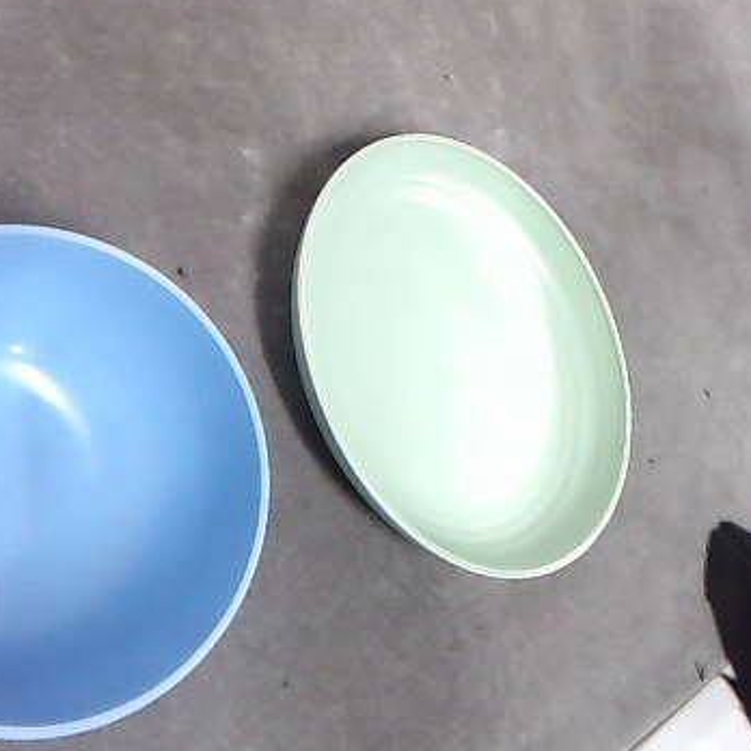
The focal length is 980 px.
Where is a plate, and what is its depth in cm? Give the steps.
Location: (462, 352)
Endpoints: (395, 137), (527, 578)
Apparent size = sqrt((527 - 395)^2 + (578 - 137)^2) = 460 px
Real size: about 19.8 cm
Distance = focal length * real size / apparent size = 980 * 19.8 / 460 = 42.2 cm
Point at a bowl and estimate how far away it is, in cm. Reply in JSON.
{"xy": [14, 478], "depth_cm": 30.4}
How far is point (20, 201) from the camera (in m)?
0.343
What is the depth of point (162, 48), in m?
0.403
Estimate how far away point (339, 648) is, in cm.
36.6
